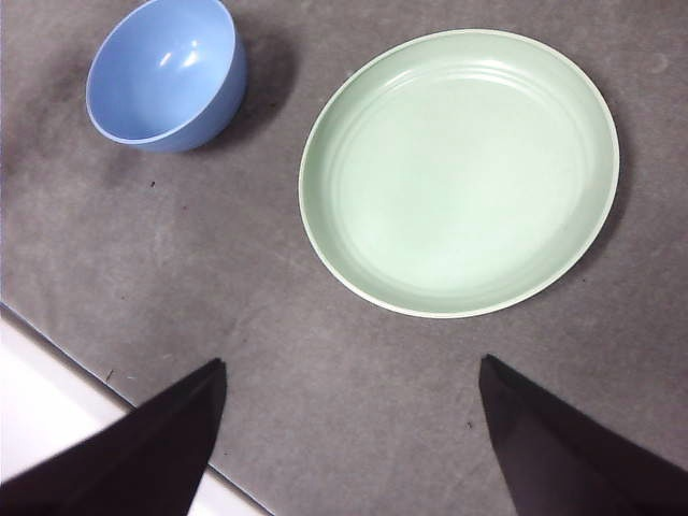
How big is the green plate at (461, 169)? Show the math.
Actual span: about 19.9 cm
Edges: (299, 173), (618, 173)
Apparent span = 618 - 299 = 319 px
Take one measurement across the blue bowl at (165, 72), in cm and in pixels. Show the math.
Actual span: about 13.1 cm
Edges: (88, 76), (245, 76)
Apparent span = 245 - 88 = 157 px
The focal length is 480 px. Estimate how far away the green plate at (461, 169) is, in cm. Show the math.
Depth = focal length * actual span / apparent span = 480 * 19.9 / 319 = 29.9 cm
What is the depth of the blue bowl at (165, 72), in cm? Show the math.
Depth = focal length * actual span / apparent span = 480 * 13.1 / 157 = 40.1 cm
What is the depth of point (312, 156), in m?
0.347
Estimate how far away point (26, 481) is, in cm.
7.1
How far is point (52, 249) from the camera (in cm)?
42.4
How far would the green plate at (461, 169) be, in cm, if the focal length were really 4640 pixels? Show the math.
Depth = focal length * actual span / apparent span = 4640 * 19.9 / 319 = 289.5 cm
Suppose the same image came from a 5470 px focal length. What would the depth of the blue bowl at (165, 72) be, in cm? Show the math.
Depth = focal length * actual span / apparent span = 5470 * 13.1 / 157 = 456.4 cm
